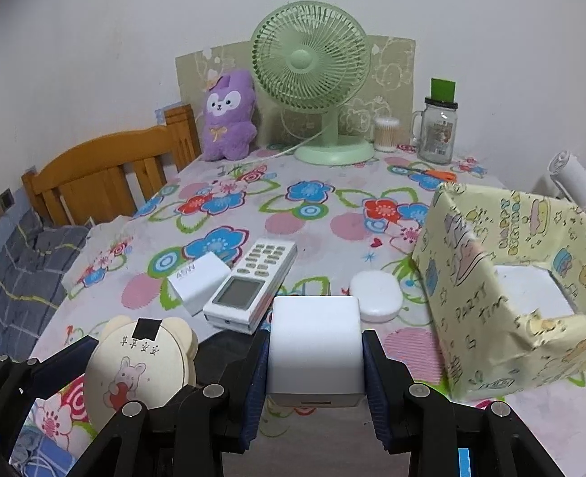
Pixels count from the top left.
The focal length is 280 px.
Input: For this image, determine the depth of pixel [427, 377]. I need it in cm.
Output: ~17.1 cm.
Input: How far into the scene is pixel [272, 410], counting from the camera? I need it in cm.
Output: ~16.7 cm.
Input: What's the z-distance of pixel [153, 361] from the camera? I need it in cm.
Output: ~11.8 cm.
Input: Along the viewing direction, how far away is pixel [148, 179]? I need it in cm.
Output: ~75.8 cm.
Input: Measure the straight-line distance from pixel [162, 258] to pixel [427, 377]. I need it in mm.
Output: ~323 mm.
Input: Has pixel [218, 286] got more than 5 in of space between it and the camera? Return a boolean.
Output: True
